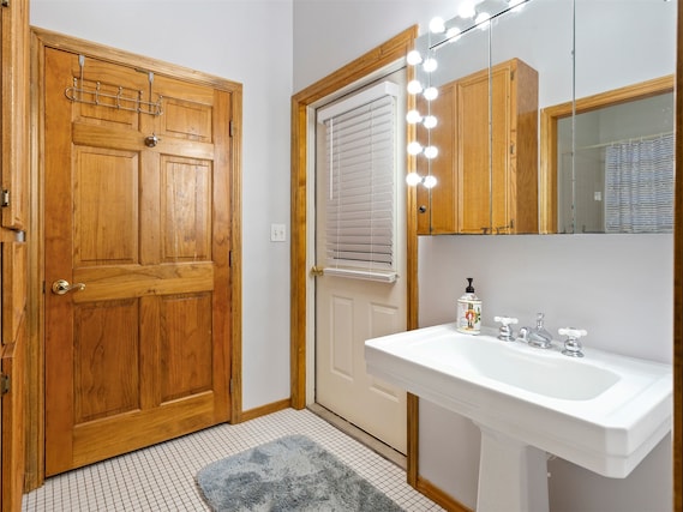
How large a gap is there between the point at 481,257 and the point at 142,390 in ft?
5.96

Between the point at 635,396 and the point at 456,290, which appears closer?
the point at 635,396

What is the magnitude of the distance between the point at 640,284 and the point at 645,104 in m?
0.49

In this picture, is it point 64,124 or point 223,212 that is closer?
point 64,124

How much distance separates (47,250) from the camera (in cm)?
175

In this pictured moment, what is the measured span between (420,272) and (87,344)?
1.65m

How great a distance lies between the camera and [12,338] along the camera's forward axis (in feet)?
2.91

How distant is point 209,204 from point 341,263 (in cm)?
84

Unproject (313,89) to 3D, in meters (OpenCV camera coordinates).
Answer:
(-0.17, -1.02, 2.37)

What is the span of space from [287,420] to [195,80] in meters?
2.08

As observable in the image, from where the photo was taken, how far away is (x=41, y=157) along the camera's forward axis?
1711 millimetres

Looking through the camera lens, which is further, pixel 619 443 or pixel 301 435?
pixel 301 435

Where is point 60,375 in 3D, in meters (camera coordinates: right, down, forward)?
(-1.33, 0.57, 1.80)

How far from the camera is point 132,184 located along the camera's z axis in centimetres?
197

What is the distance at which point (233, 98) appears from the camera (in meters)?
2.30

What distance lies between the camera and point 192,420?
2.21 meters

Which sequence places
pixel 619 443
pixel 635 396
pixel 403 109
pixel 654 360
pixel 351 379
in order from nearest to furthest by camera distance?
pixel 619 443
pixel 635 396
pixel 654 360
pixel 403 109
pixel 351 379

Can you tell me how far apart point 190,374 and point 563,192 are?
2018 mm

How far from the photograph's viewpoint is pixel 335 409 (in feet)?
8.15

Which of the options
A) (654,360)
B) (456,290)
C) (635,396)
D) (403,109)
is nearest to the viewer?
(635,396)

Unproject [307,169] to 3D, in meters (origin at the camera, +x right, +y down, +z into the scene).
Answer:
(-0.22, -0.57, 2.56)

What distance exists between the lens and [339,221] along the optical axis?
7.77 feet

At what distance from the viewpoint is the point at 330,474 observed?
1.85 metres
